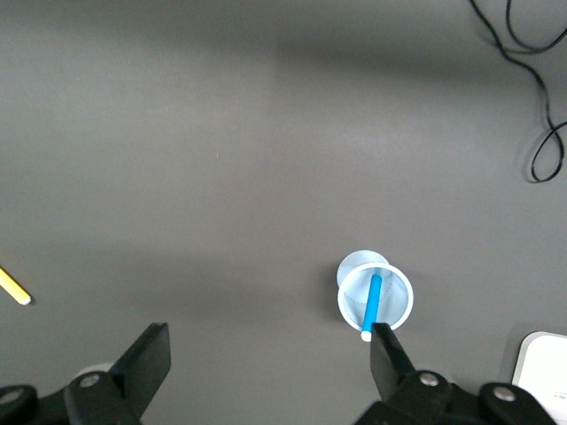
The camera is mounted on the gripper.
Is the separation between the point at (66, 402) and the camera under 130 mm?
yes

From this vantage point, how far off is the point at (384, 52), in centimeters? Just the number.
48.0

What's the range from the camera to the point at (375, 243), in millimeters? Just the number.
508

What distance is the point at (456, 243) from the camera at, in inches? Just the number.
19.7

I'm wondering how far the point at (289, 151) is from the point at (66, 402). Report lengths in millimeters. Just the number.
435

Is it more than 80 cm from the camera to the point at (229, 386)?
no

